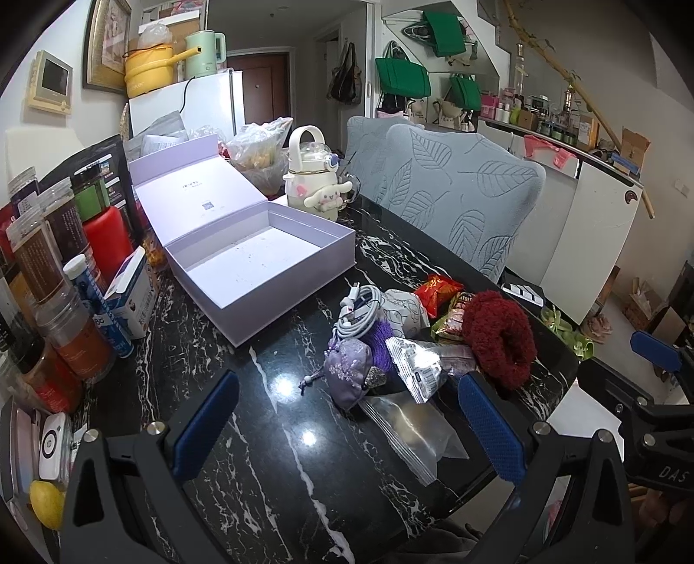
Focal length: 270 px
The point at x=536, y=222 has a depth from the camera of 126.4 cm.
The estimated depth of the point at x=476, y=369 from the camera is 21.6 cm.
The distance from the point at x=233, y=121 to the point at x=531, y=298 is 177.1 cm.
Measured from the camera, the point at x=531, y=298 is 125.7 cm away.
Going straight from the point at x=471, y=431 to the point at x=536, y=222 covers 158.0 cm.
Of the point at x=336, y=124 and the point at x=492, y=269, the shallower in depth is the point at x=492, y=269.
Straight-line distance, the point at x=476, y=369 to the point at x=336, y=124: 289.9 cm.
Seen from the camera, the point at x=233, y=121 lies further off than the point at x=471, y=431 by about 69.5 cm.
